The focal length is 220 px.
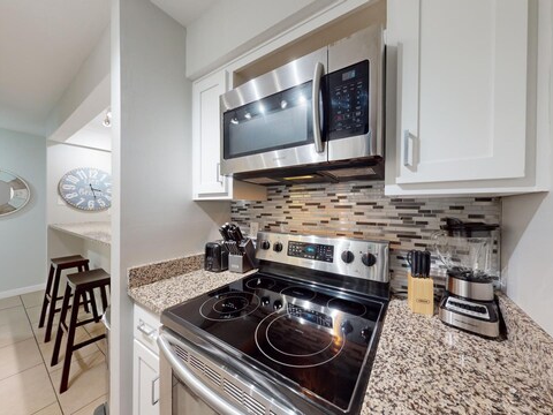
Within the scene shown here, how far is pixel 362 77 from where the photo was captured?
2.36 feet

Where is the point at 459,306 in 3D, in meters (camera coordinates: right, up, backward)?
(0.62, -0.33, -0.70)

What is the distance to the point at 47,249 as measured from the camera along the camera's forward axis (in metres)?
3.43

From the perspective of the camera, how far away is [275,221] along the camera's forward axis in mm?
1452

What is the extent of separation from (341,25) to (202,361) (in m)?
1.40

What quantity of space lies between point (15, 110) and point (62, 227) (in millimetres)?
1414

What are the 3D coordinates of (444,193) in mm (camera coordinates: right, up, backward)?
(531, 44, -655)

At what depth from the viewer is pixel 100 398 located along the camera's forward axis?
5.43 feet

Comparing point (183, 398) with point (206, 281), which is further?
point (206, 281)

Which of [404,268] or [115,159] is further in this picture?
[115,159]

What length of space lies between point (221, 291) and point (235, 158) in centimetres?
65

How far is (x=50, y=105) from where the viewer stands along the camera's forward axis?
8.81ft

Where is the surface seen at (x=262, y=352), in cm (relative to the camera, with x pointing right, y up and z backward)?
(-3, -42, -66)

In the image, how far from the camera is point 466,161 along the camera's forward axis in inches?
23.7

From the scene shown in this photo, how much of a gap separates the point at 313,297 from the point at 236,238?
61 cm

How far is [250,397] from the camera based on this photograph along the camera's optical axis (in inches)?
23.5

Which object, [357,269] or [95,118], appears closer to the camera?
[357,269]

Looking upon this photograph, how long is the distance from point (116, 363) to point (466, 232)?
66.1 inches

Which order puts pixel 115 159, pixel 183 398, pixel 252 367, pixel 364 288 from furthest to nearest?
pixel 115 159 → pixel 364 288 → pixel 183 398 → pixel 252 367

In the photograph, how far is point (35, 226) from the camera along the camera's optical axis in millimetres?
3668

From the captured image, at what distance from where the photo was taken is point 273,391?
55cm

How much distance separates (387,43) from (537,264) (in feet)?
2.72

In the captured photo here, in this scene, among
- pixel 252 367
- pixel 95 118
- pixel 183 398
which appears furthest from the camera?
pixel 95 118
